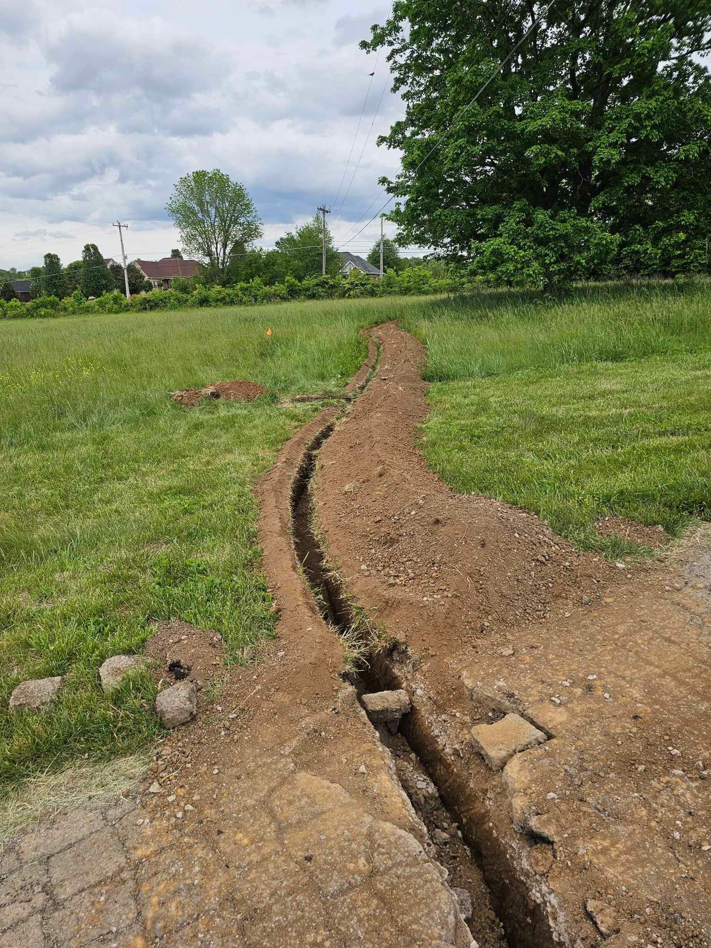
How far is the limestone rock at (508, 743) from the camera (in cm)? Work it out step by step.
Edges: (489, 766), (544, 733)
Physical span: about 30.0 cm
Apparent span = sqrt((544 - 489)^2 + (766 - 733)^2) = 64 px
Focal length: about 510 px
Depth = focal length * physical span / apparent span = 510 * 30.0 / 64 = 239.1 cm
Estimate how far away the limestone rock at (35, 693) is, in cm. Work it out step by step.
Edges: (10, 698), (58, 691)
Physical span: about 25.5 cm
Apparent span = sqrt((58 - 10)^2 + (698 - 691)^2) = 49 px
Depth = focal length * physical span / apparent span = 510 * 25.5 / 49 = 265.4 cm
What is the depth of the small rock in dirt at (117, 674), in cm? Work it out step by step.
Edges: (103, 690), (142, 656)
Physical span: about 27.9 cm
Apparent span = sqrt((142 - 103)^2 + (690 - 656)^2) = 52 px
Depth = focal length * physical span / apparent span = 510 * 27.9 / 52 = 273.6 cm
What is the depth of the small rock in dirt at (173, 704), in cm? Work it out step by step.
Edges: (176, 682), (176, 727)
Physical span: about 21.9 cm
Apparent span = 727 - 682 = 45 px
Depth = focal length * physical span / apparent span = 510 * 21.9 / 45 = 248.2 cm
